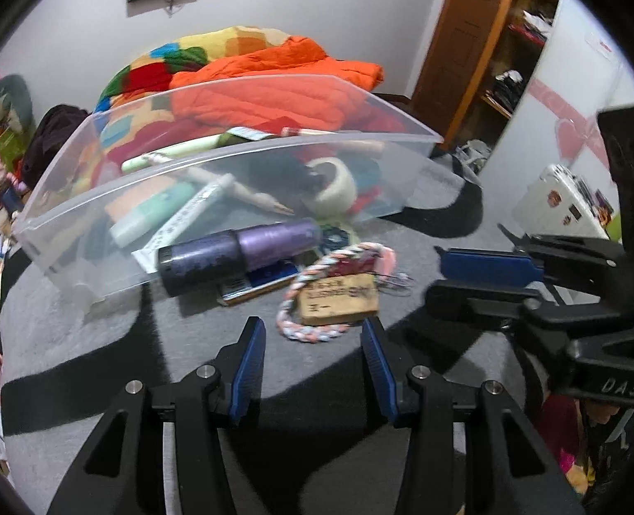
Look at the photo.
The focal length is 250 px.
Q: Please compare the spot at 431,291 and the spot at 245,66 and say which is nearer to the camera.
A: The spot at 431,291
Q: The spot at 464,90 is how far from the spot at 431,291 in cm?
A: Around 223.1cm
Q: For this photo, is the spot at 352,180 or the spot at 464,90 closer to the camera?
A: The spot at 352,180
